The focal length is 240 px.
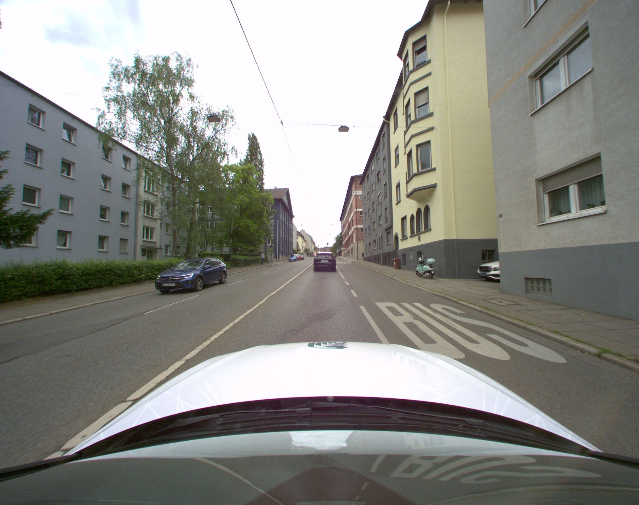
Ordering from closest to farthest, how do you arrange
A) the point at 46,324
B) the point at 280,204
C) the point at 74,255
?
the point at 46,324 → the point at 74,255 → the point at 280,204

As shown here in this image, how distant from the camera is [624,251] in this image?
5011 millimetres

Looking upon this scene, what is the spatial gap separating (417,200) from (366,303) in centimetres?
1158

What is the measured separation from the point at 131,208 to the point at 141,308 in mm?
22546

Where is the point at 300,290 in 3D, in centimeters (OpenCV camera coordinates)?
(-94, 159, 968)

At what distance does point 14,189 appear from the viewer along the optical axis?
8.42 m

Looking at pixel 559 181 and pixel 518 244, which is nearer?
pixel 559 181

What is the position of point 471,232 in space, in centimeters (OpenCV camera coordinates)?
(803, -99, 1297)

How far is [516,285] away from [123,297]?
579 inches

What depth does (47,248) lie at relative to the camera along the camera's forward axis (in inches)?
669

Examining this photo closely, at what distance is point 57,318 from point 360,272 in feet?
54.7

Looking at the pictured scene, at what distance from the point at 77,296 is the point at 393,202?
72.0 ft

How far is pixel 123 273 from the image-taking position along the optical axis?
12.2m

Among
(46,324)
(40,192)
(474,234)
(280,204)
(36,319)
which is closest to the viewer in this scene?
(46,324)

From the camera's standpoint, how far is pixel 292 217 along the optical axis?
7195 centimetres

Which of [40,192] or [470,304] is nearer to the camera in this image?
[470,304]

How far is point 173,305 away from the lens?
7822 mm

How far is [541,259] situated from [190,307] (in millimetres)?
10500

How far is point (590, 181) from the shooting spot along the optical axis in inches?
239

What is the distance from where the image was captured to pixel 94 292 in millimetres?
10655

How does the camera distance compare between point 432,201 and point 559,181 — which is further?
point 432,201

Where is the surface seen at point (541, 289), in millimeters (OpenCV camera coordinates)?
(6471, 1135, 7122)

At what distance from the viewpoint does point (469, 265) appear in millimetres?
12809
